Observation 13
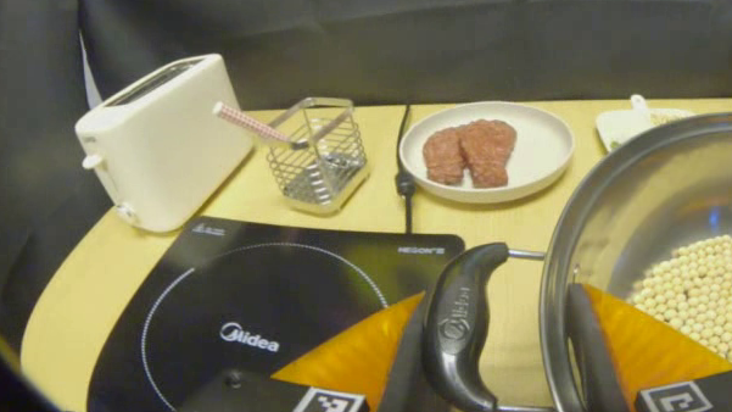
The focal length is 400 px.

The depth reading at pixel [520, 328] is 262 mm.
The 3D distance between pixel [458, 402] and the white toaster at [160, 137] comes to 445 mm.
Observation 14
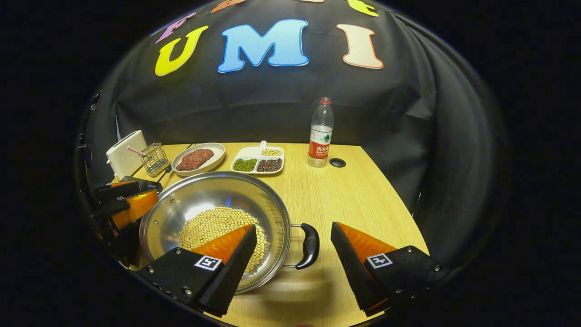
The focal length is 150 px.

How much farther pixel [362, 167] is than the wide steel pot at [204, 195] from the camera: 169 mm.
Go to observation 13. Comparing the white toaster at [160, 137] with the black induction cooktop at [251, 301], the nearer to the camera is the black induction cooktop.
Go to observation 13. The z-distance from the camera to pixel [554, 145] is 425 mm.
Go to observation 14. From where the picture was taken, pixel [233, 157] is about 486 mm away.
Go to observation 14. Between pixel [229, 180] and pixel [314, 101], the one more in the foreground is pixel [229, 180].
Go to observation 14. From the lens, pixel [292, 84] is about 450 mm away.
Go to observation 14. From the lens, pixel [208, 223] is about 230 mm away.
